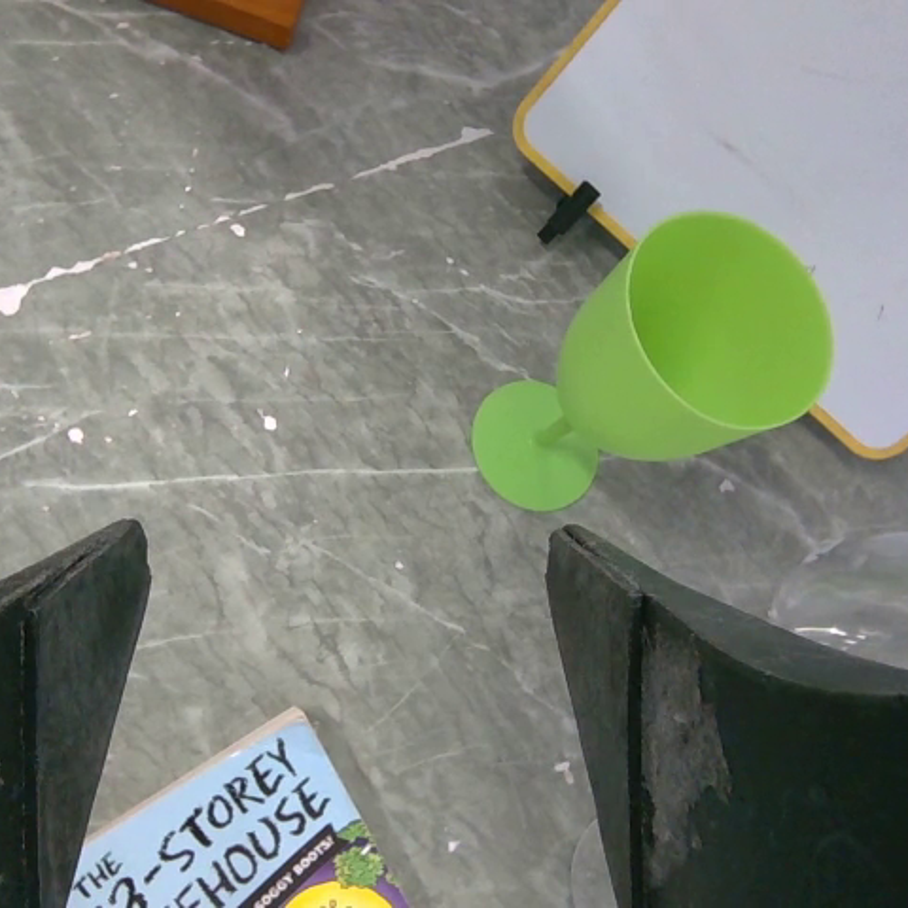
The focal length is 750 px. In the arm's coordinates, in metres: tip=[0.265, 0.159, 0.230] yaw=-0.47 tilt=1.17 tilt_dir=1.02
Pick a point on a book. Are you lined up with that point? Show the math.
Book: pixel (261, 827)
Going straight down, the gripper lands at: (273, 607)
Offset right in the picture ≈ -0.003 m
Offset up in the picture ≈ -0.093 m
Picture right, in the arm's axes = (cos(yaw), sin(yaw)) = (cos(-0.47), sin(-0.47)) = (0.892, -0.453)
Picture up, in the arm's axes = (-sin(yaw), cos(yaw)) = (0.453, 0.892)
Move = offset right · picture right + offset up · picture up = -0.003 · (0.892, -0.453) + (-0.093) · (0.453, 0.892) = (-0.045, -0.082) m
Target = tip + move = (0.265, 0.159) + (-0.045, -0.082) = (0.220, 0.077) m
Distance to move = √((-0.045)² + (-0.082)²) = 0.094 m
Lined up (within 0.02 m)? 0.094 ≥ 0.02, so no
